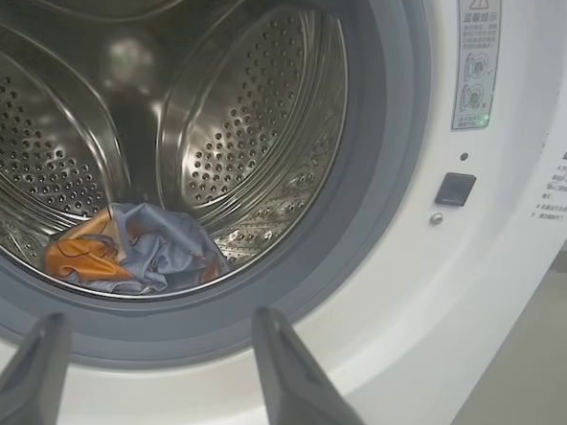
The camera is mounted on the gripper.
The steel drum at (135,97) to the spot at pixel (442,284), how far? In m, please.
My estimate is 0.42 meters.
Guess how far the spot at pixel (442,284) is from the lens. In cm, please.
Somewhere near 38 centimeters.
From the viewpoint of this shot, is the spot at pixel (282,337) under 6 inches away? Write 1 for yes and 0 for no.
1
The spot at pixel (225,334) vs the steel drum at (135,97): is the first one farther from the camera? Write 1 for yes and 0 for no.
0
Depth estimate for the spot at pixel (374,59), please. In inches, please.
Its depth is about 12 inches.
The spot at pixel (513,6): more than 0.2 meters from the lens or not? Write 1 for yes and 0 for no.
1
